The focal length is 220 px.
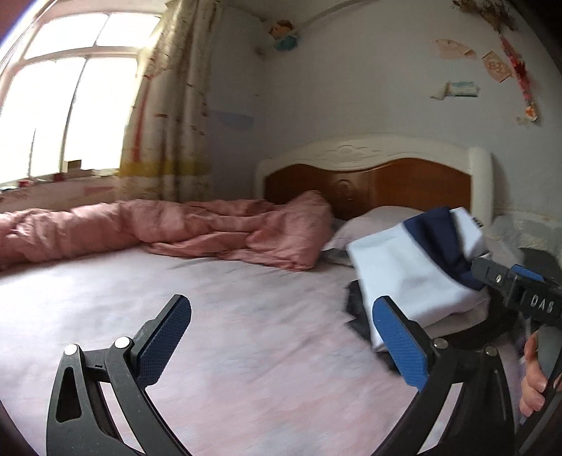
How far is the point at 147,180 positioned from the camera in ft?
3.177

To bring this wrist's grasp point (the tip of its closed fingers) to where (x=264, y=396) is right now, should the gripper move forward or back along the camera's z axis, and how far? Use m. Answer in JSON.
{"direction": "forward", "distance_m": 0.072}

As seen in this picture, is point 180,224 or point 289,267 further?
point 180,224

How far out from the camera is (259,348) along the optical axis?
0.978 feet

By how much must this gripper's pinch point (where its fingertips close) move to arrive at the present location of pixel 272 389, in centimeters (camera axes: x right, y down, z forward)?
(-0.9, 15.5, 8.4)

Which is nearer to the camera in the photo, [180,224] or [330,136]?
[180,224]

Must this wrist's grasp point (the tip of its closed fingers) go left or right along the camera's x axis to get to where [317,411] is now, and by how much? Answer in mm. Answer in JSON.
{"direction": "right", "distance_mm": 42}

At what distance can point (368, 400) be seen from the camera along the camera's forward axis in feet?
0.582

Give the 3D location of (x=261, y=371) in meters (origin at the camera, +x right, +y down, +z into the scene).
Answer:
(-0.025, 0.184, 0.249)

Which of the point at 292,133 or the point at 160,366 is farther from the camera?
the point at 292,133

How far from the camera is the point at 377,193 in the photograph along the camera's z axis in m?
0.984

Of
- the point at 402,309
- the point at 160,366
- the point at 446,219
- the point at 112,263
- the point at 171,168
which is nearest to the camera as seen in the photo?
the point at 160,366

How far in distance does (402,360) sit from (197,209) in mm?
938

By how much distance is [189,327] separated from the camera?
342 millimetres

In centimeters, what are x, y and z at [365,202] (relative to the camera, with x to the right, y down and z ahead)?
(43.9, -16.7, 103.8)

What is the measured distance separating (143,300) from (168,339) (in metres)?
0.430

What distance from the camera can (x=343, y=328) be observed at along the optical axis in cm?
34.3

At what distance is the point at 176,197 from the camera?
1.107m

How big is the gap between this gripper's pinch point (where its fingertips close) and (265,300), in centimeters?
35.3

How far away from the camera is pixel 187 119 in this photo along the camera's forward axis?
3.372 feet

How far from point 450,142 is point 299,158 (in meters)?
0.911

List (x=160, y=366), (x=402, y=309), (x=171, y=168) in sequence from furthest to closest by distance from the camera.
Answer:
(x=171, y=168) → (x=402, y=309) → (x=160, y=366)

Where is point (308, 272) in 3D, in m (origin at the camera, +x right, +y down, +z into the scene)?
(0.086, 0.112, 0.630)

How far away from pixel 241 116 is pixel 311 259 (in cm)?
131.9

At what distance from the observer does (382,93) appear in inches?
34.88

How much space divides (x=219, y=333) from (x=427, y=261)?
1.150ft

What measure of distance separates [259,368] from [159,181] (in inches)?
42.91
